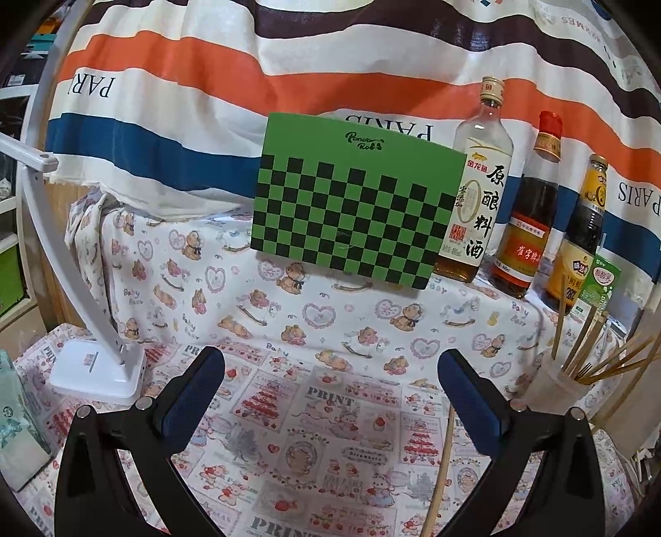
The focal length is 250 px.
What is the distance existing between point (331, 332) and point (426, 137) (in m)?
0.285

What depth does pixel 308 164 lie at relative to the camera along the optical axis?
0.649 ft

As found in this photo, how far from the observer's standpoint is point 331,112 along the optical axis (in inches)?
10.70

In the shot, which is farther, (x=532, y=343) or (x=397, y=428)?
(x=532, y=343)

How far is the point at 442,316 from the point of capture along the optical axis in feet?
0.857

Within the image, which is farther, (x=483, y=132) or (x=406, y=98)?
(x=406, y=98)

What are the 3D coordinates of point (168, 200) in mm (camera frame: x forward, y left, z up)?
(264, 203, 95)

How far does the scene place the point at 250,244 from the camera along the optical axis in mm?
239

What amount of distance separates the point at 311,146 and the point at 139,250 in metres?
0.290

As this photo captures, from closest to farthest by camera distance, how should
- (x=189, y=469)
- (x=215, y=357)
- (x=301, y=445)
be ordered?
1. (x=215, y=357)
2. (x=189, y=469)
3. (x=301, y=445)

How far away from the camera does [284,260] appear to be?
10.28 inches

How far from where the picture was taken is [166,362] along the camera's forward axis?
0.265 meters

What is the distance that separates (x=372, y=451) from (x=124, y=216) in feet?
1.429

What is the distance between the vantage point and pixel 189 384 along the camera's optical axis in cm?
7.6

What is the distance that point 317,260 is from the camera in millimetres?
234

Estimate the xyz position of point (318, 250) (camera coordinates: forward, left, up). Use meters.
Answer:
(0.230, 0.009, 0.023)

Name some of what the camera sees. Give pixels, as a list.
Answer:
- translucent cup [554, 384]

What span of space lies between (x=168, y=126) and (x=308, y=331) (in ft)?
1.013
